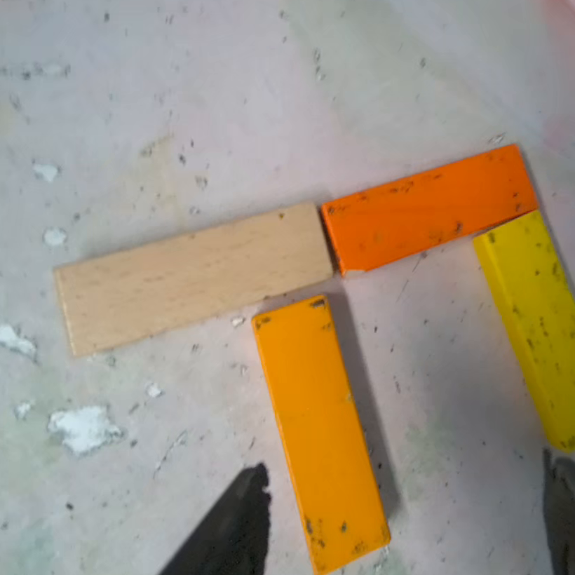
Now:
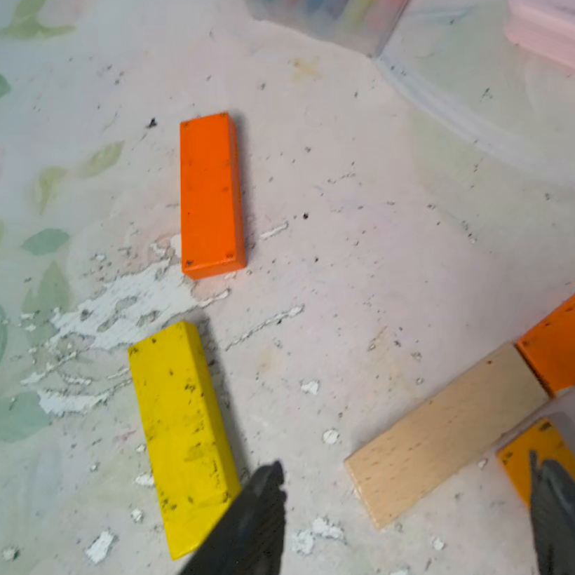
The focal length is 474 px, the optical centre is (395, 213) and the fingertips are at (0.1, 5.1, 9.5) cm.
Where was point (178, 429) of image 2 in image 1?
out of view
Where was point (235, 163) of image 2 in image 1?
out of view
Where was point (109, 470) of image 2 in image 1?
out of view
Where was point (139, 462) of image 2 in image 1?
out of view
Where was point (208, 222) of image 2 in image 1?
out of view
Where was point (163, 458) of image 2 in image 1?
out of view
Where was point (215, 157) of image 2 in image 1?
out of view
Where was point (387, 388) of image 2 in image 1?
[150, 205]
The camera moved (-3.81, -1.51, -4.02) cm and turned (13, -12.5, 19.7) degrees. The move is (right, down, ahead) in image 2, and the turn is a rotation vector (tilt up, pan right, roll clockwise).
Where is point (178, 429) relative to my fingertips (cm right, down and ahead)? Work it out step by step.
Match in image 1: out of view, so can't triangulate
Depth ≈ 21.5 cm
Right of the camera ≈ -9.9 cm
Down from the camera ≈ 9.2 cm
From the fingertips = (right, down, depth) − fingertips = (-9.9, 9.2, 21.5) − (0.1, 5.1, 9.5) = (-10.0, 4.1, 12.0) cm
If I closed now, would that point be between the fingertips? no
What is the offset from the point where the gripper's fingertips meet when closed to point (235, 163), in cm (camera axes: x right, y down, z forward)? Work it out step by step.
Match in image 1: out of view, so can't triangulate
Depth ≈ 27.7 cm
Right of the camera ≈ -9.4 cm
Down from the camera ≈ -2.7 cm
From the fingertips = (right, down, depth) − fingertips = (-9.4, -2.7, 27.7) − (0.1, 5.1, 9.5) = (-9.5, -7.8, 18.2) cm
If I closed now, would that point be between the fingertips? no
